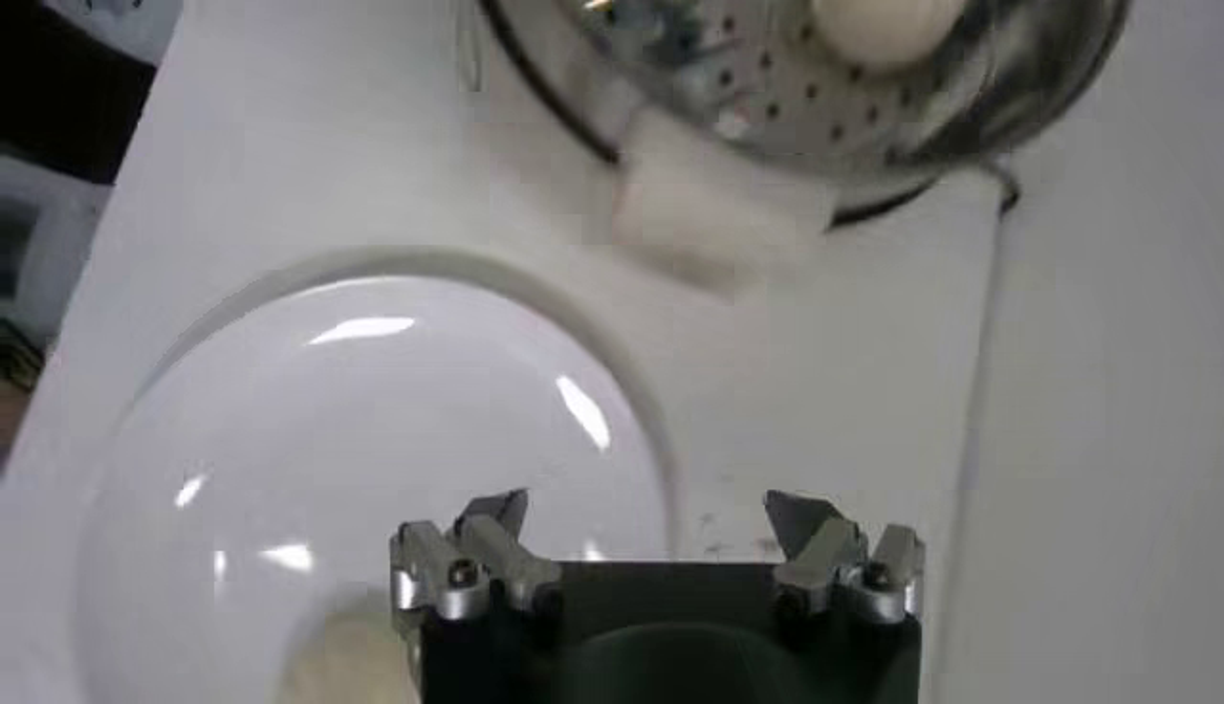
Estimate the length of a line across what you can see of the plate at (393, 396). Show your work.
True size: about 18.0 cm
Edge pixels: (273, 303), (380, 598)
Size in the image = sqrt((380 - 273)^2 + (598 - 303)^2) = 314 px
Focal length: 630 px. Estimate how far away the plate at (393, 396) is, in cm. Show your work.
Depth = focal length * true size / size in the image = 630 * 18.0 / 314 = 36.1 cm
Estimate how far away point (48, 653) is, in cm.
32.7
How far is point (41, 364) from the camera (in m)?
0.823
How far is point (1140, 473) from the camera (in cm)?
36.0
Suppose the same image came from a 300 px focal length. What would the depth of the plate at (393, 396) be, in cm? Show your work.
Depth = focal length * true size / size in the image = 300 * 18.0 / 314 = 17.2 cm
